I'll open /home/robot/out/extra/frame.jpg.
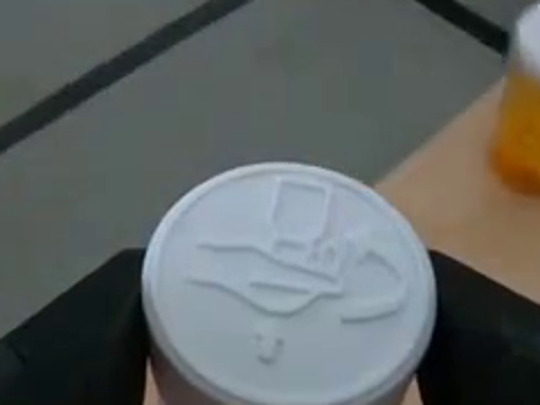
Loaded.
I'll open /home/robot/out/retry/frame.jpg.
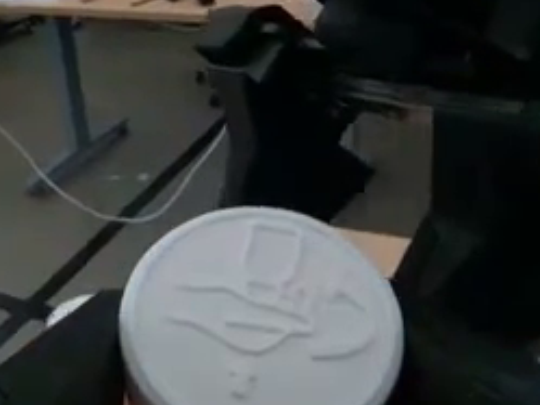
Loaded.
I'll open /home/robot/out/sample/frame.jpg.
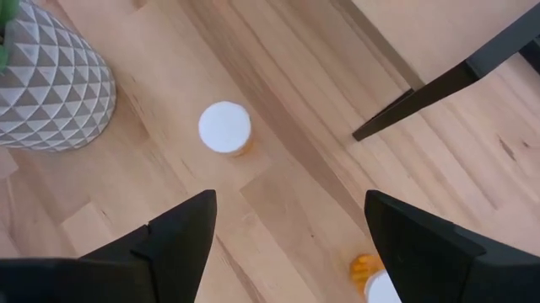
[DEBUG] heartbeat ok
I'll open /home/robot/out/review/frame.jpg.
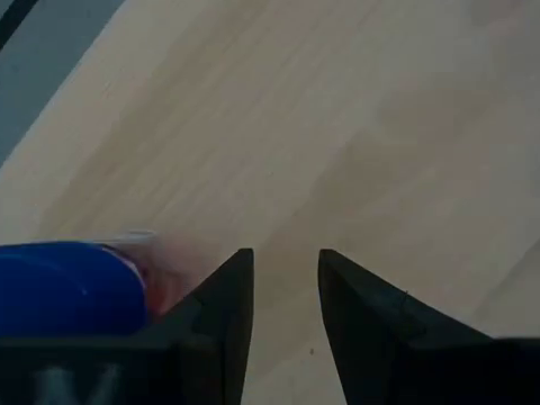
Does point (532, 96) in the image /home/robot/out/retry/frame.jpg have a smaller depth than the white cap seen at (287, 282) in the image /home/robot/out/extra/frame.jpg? no
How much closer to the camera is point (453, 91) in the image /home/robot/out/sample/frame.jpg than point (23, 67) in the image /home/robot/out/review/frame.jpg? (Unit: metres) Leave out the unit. 0.338
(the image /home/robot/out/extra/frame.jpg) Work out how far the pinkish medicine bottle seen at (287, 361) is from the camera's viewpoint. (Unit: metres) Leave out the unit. 0.089
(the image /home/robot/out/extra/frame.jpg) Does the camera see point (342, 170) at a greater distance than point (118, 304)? yes
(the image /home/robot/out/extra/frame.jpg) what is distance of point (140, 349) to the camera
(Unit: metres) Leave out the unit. 0.095
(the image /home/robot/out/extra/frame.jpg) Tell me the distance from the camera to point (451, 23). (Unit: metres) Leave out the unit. 1.769
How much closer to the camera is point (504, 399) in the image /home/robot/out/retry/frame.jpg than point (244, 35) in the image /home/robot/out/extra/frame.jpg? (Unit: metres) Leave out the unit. 1.688
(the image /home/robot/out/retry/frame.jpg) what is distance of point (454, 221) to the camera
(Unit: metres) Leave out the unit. 0.144
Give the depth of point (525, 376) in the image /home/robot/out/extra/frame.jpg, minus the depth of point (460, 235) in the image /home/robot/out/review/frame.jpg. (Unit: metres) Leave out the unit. -0.067
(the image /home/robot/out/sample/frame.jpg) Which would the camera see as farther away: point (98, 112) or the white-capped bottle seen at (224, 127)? point (98, 112)
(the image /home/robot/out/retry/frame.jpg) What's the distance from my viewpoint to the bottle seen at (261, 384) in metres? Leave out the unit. 0.087
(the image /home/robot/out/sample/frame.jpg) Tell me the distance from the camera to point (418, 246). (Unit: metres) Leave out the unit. 0.075
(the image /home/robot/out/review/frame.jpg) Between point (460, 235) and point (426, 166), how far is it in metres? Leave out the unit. 0.030
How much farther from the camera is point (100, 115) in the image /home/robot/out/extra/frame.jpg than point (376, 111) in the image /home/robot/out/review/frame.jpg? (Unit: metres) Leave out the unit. 1.480
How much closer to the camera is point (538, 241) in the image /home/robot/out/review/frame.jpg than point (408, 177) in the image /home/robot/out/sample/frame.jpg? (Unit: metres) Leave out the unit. 0.153
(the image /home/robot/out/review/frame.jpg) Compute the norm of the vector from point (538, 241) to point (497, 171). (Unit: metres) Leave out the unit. 0.030
